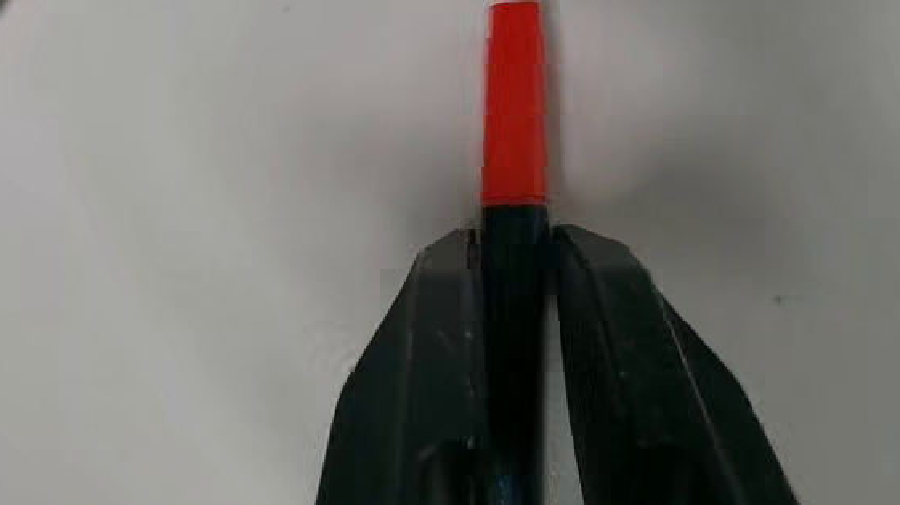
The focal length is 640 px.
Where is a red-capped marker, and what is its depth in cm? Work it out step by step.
Pixel: (515, 105)
Edge pixels: (514, 0), (514, 206)
Span in pixels = 206 − 0 = 206 px
Physical span ≈ 3.5 cm
Depth = focal length × physical span ÷ span in pixels = 640 × 3.5 ÷ 206 = 10.9 cm
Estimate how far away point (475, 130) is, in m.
0.107
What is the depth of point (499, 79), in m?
0.104
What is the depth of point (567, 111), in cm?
10.6
